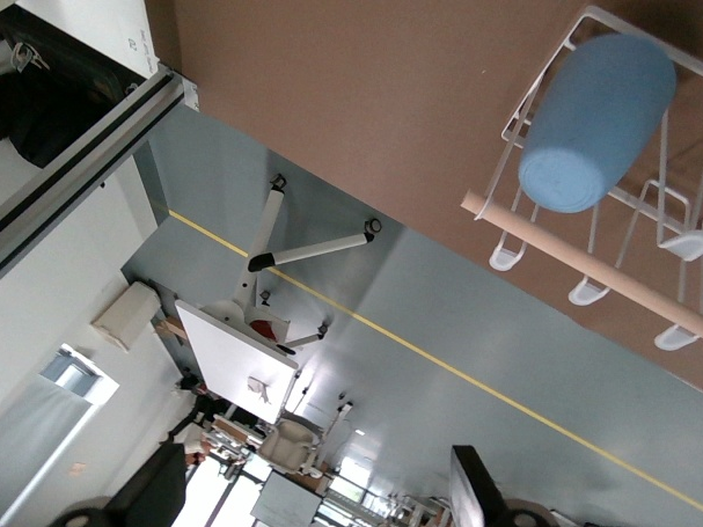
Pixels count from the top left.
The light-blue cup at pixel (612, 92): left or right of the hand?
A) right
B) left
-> A
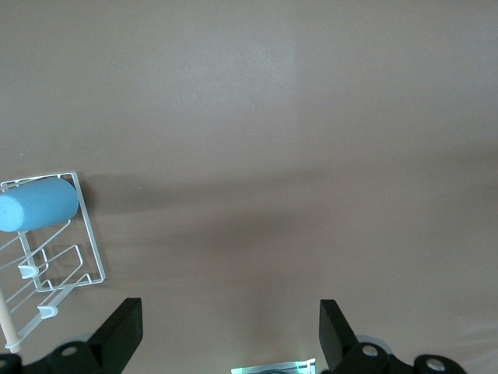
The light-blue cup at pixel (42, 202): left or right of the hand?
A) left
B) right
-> A
